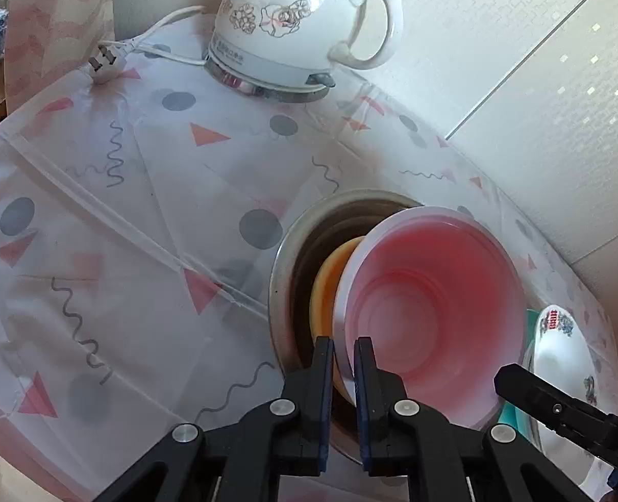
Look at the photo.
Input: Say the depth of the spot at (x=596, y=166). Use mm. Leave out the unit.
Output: 323
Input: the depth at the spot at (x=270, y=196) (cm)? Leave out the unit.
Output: 22.9
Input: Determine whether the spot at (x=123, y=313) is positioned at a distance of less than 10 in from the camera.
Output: yes
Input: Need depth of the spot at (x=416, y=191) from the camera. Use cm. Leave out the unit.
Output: 30.9
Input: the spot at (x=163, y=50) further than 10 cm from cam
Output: yes
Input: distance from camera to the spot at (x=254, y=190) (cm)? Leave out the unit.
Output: 22.6
